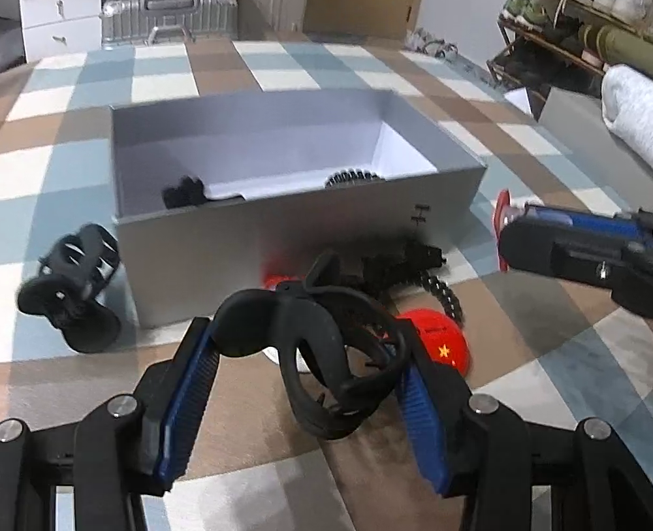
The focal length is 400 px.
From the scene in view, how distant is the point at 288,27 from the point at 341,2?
696 millimetres

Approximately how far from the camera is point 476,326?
8.09 inches

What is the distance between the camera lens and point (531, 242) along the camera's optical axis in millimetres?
124

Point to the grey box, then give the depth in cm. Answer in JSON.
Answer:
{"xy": [296, 234], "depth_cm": 16.7}

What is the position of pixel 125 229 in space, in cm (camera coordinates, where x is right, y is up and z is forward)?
(-6.9, 1.1, 12.6)

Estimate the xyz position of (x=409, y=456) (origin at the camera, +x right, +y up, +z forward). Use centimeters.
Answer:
(3.5, -8.0, 15.2)

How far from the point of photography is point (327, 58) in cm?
46.3

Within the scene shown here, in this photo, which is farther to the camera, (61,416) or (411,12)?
(411,12)

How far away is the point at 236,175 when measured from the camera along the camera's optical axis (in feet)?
0.810

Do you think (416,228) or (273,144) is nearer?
(416,228)

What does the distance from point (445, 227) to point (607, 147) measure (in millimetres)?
328

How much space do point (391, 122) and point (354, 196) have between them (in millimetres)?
120

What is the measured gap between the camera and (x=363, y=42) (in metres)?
1.964

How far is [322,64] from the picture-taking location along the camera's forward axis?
44.4cm

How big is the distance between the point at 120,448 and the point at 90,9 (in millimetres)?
1640

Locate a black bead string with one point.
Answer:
(439, 290)

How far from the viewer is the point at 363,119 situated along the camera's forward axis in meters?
0.256

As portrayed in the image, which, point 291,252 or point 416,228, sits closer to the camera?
point 291,252

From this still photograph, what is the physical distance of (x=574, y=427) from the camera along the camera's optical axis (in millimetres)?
168
